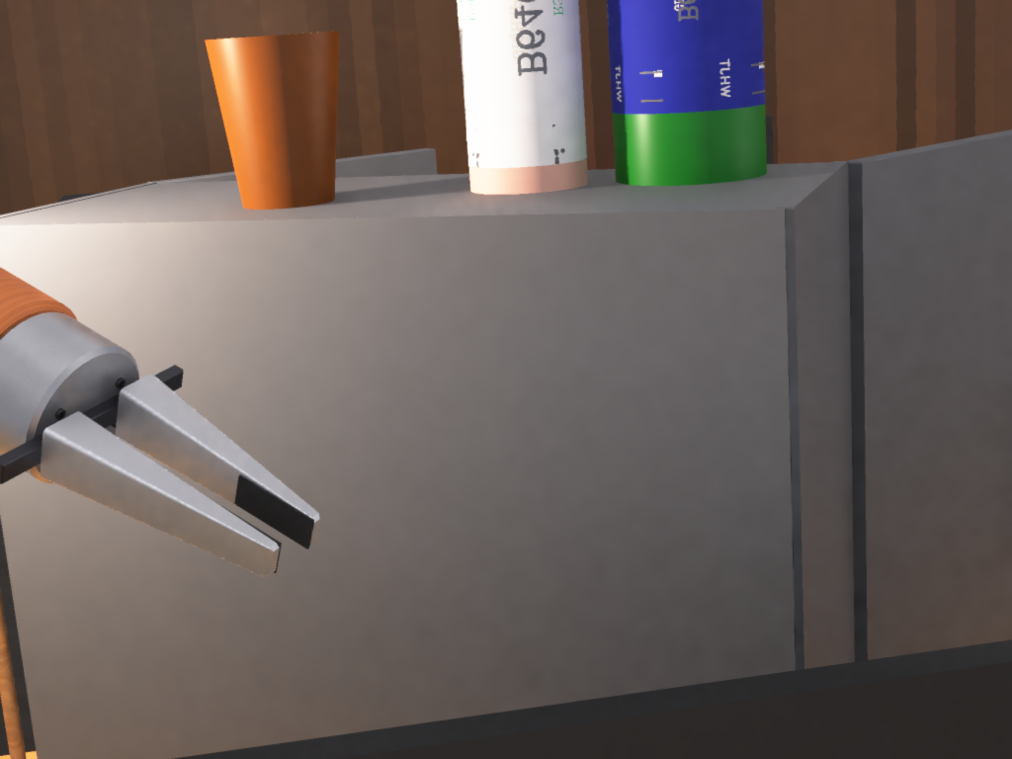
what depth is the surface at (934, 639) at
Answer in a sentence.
Its depth is about 1.026 metres.
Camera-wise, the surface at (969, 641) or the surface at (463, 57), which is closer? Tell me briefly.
the surface at (463, 57)
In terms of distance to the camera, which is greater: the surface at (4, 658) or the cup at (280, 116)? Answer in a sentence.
It would be the surface at (4, 658).
